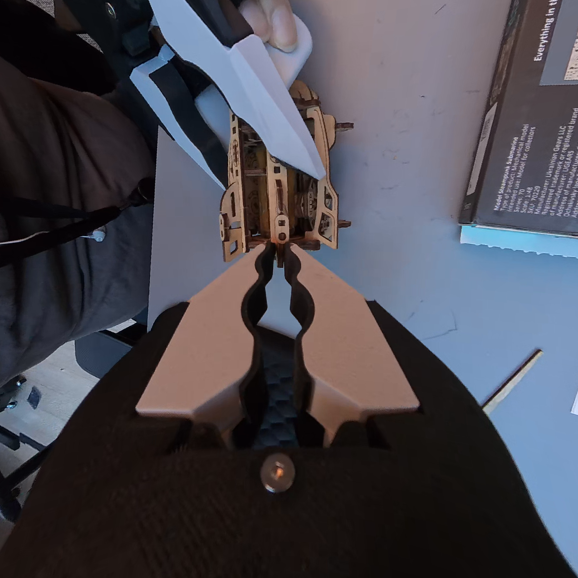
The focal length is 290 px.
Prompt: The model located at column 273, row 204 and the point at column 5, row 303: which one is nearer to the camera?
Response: The model located at column 273, row 204.

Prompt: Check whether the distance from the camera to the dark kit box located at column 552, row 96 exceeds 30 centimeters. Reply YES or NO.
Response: NO.

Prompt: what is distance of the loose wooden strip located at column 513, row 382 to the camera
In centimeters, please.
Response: 19.7 centimeters.

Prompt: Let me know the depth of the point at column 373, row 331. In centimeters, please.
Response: 8.6 centimeters.

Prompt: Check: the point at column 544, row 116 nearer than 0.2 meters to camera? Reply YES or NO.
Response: YES.

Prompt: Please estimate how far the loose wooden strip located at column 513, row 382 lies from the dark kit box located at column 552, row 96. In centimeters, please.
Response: 16.6 centimeters.

